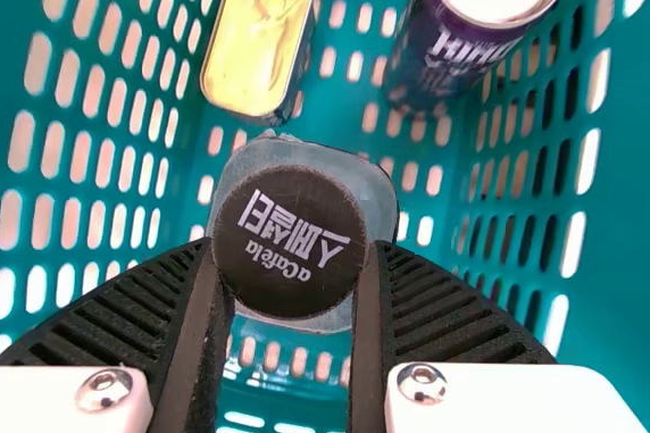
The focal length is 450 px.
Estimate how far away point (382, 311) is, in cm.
9.5
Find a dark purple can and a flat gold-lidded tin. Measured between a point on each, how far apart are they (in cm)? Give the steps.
Dark purple can: at (449, 48), depth ≈ 19.3 cm
Flat gold-lidded tin: at (258, 36), depth ≈ 27.9 cm
Difference in the image plane ≈ 10.4 cm
Depth difference = 27.9 - 19.3 = 8.6 cm
Total distance = sqrt(difference in the image plane^2 + depth difference^2) = sqrt(10.4^2 + 8.6^2) = 13.5 cm
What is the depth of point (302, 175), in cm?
11.0
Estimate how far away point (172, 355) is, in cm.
8.2
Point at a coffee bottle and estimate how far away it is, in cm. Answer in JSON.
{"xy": [291, 243], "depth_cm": 10.9}
